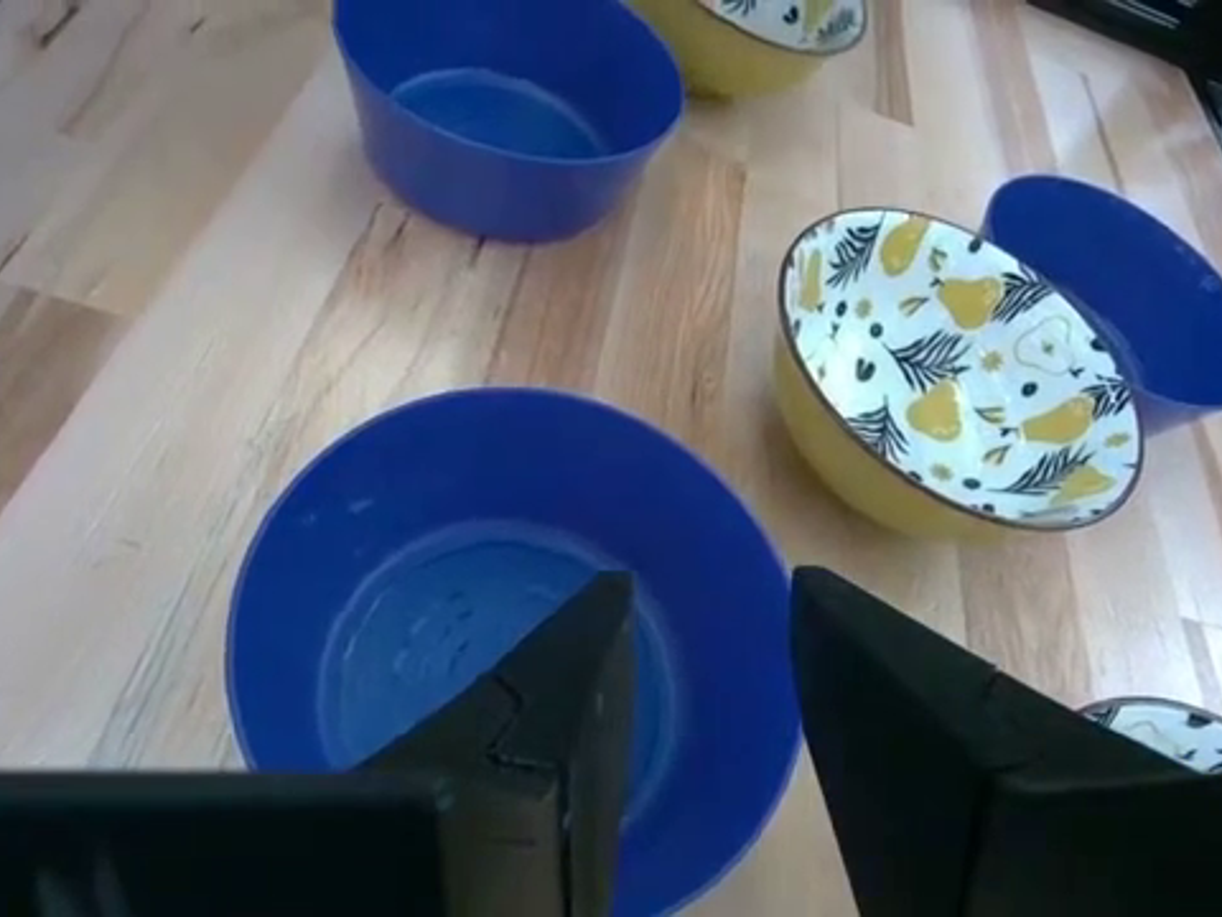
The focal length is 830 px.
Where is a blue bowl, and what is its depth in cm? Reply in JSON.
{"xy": [518, 90], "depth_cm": 34.1}
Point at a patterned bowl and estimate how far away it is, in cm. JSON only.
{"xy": [953, 393], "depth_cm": 29.9}
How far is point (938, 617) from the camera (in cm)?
26.5
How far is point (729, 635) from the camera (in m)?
0.210
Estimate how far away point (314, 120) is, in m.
0.303
